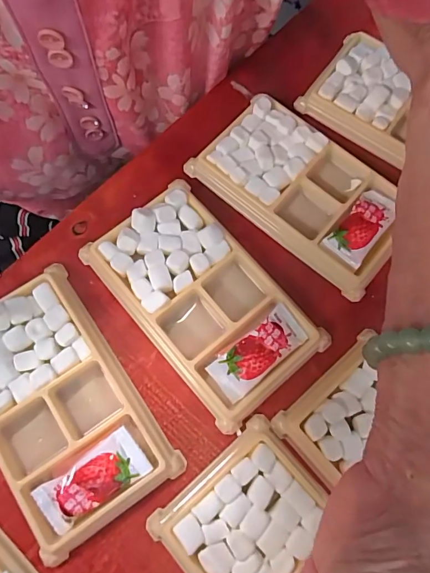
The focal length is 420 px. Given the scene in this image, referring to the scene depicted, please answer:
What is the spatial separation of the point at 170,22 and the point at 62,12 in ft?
0.196

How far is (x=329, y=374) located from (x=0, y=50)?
0.812 feet

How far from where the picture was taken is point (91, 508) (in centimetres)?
20.9

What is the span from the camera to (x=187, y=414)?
0.232 meters

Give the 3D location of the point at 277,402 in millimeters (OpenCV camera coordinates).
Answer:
(35, 65, 236)

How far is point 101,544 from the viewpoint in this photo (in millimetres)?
212

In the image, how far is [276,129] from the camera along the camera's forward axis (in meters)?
0.277

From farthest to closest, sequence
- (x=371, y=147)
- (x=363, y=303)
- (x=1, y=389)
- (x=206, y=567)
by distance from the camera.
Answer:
(x=371, y=147) → (x=363, y=303) → (x=1, y=389) → (x=206, y=567)

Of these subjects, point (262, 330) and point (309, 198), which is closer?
point (262, 330)

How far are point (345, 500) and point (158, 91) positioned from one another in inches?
10.24

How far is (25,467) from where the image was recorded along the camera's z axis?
221mm

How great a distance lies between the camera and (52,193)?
1.066 feet

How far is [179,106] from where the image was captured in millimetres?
294

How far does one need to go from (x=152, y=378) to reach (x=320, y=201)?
0.150 m

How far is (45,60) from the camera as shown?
230 millimetres

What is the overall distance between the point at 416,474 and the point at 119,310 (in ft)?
0.562

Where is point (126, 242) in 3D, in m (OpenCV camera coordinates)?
(-0.052, -0.026, 0.246)

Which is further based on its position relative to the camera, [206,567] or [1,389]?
[1,389]

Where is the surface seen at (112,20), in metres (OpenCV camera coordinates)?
(-0.053, -0.138, 0.218)

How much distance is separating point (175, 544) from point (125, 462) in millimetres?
46

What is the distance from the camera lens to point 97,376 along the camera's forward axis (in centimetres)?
23.5

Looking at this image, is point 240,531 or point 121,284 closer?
point 240,531

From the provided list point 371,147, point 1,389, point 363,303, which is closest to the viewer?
point 1,389
